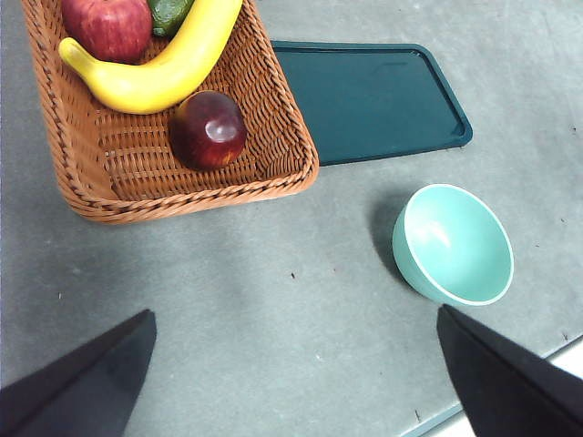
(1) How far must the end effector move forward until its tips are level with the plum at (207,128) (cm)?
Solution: Roughly 22.2 cm ahead of the tips.
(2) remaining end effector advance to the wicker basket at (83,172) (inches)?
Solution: 6.8 in along the approach axis.
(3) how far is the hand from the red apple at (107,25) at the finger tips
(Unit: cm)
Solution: About 31.0 cm from the red apple at (107,25).
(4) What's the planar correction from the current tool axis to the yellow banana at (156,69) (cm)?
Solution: The gripper should go 11.9 cm to the left and 6.7 cm up.
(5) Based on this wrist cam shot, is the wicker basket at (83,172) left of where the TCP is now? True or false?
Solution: True
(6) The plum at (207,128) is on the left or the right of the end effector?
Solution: Left, no doubt.
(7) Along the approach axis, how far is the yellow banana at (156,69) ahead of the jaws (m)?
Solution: 0.260 m more.
